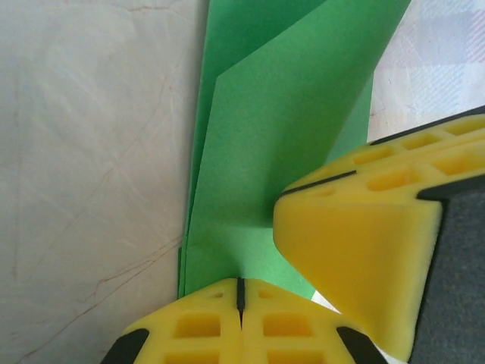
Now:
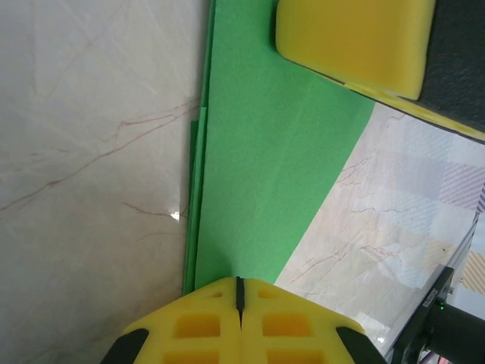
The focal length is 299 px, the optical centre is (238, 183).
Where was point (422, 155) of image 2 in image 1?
hidden
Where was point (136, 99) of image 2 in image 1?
[114, 257]
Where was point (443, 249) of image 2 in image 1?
hidden
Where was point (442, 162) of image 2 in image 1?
hidden
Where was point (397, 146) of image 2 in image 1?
hidden
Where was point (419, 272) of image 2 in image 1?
hidden
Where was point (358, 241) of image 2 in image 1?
hidden
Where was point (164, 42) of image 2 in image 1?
[141, 201]
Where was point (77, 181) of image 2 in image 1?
[54, 345]
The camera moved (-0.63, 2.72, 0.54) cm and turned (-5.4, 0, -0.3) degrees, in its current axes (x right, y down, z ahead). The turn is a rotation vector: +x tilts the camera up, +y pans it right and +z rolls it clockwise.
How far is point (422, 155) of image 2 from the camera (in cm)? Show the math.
Same point in image 1: hidden, so can't triangulate
Depth ≈ 21.3 cm
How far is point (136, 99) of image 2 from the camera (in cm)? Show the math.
Same point in image 1: (114, 257)
Lens distortion: small
With the camera's turn undone = (114, 257) rotated by (5.4, 0, 0.3) degrees = (116, 227)
Parallax in y = 227 - 99 = 128 px
Pixels from centre = 227 - 183 = 44 px
Depth = (focal length * move down - pixels from centre * move ahead) / parallax = (299 * 2.72 - 44 * 0.54) / 128 = (813.28 - 23.76) / 128 = 789.52 / 128 = 6.2 cm
